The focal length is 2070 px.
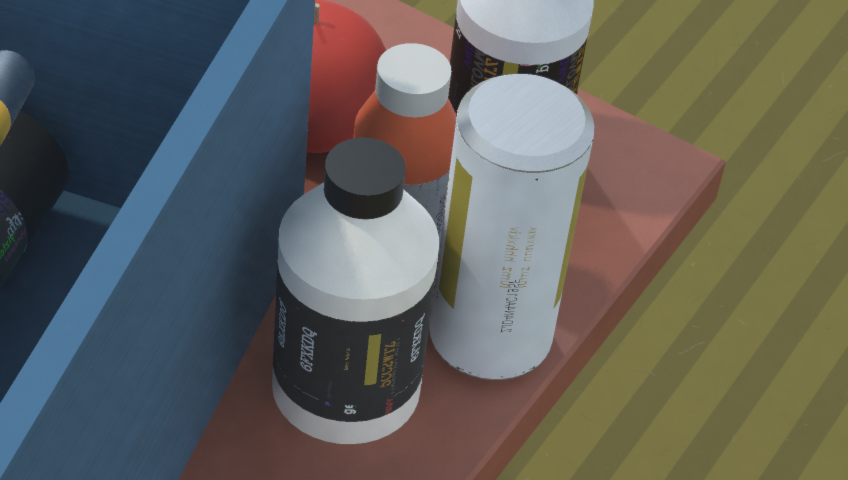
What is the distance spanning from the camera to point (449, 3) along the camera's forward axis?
1.947 m

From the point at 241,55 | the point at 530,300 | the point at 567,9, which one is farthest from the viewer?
the point at 567,9

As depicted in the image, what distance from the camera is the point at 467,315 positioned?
0.844 m

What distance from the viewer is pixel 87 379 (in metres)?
0.669

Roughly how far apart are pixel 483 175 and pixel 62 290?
0.208 meters

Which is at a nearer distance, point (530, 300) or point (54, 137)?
point (530, 300)

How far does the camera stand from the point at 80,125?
0.888 meters

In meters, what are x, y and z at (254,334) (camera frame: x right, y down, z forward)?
(-0.072, 0.040, 0.879)

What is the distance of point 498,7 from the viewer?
0.884 meters

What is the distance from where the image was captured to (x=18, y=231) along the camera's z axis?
854mm

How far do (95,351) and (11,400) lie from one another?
1.65 inches

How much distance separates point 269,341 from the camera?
2.880 ft

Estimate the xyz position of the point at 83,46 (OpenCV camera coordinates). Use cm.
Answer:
(-14.0, -8.0, 85.3)

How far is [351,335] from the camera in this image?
79.4cm

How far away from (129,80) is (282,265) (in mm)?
121

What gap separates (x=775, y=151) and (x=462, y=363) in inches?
40.74

